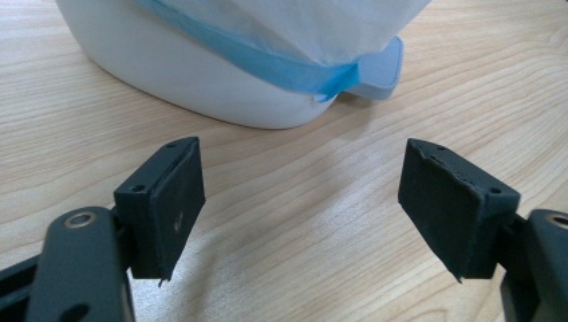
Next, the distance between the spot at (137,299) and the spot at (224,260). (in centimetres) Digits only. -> 3.6
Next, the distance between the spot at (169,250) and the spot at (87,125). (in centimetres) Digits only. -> 11.4
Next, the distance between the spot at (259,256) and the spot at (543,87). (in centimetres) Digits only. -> 31.7
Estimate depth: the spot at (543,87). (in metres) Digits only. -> 0.276
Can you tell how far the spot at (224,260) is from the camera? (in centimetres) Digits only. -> 12.9
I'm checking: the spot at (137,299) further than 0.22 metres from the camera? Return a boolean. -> false
